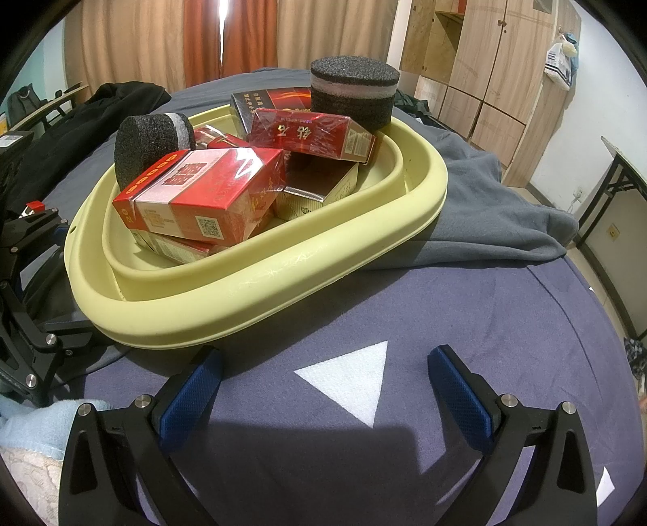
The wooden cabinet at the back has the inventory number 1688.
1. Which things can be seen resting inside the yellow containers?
Red boxes, a gold box, dark round sponge-like pieces
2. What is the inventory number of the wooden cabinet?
The wooden cabinet's inventory number is 1688.
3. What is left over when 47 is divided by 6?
Dividing 47 by 6 leaves a remainder of 5.
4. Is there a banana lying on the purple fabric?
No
5. Which is farther away in this picture, the pale yellow basin at pixel (283,275) or the black foam cylinder at pixel (352,93)?
I think the black foam cylinder.
6. Is the separation between the spot at pixel (485,211) and the camera under 2.8 inches? Return a boolean.
False
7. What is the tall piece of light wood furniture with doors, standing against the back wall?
Cabinet
